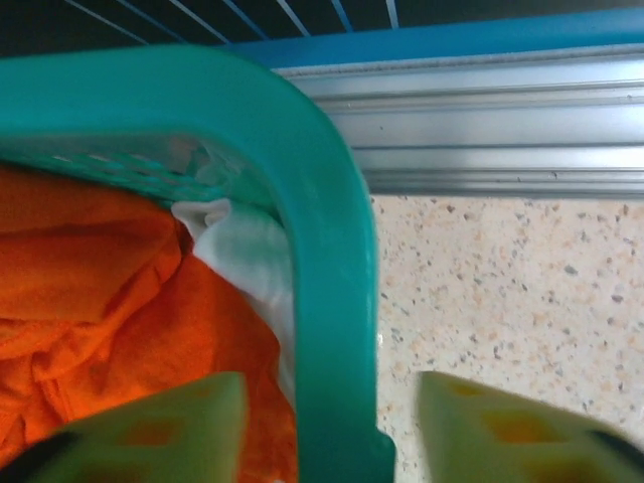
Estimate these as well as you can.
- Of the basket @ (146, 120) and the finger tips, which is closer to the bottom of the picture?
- the finger tips
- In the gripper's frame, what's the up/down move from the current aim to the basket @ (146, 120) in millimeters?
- up 61 millimeters
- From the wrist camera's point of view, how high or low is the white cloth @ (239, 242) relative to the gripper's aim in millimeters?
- up 17 millimeters
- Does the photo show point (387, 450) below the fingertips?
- yes
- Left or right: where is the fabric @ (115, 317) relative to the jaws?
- left
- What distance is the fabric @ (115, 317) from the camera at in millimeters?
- 138 millimeters
